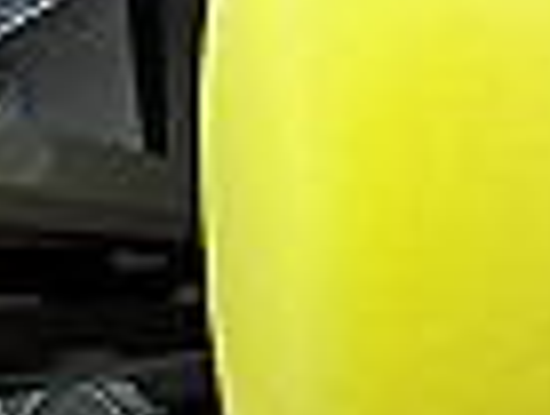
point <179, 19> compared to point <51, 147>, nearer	point <51, 147>
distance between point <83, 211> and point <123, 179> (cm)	2.3
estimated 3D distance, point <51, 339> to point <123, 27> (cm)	41.4
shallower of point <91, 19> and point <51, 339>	point <51, 339>
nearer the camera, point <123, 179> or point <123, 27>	point <123, 179>
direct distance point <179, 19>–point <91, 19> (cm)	7.2
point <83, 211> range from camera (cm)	23.1
